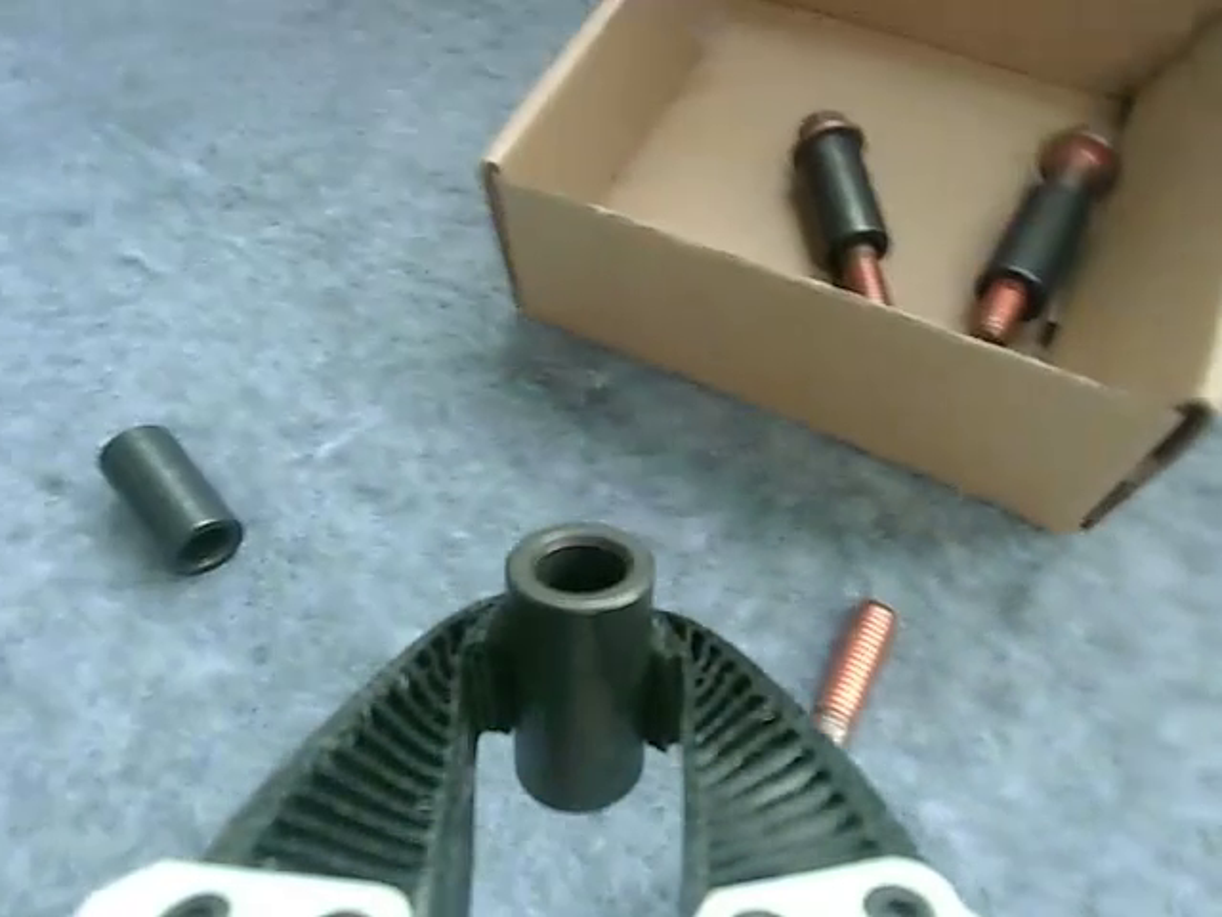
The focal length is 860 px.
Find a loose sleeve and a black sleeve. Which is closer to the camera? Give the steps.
Loose sleeve: pixel (174, 501), depth ≈ 19.2 cm
Black sleeve: pixel (577, 660), depth ≈ 10.3 cm
Compare the depths: 10.3 < 19.2
Answer: black sleeve
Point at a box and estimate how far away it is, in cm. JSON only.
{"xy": [764, 344], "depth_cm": 19.4}
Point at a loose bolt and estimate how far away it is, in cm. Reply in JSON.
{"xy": [854, 669], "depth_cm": 17.7}
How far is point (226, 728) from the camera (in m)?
0.182
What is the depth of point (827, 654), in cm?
18.6
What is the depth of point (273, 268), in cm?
24.3
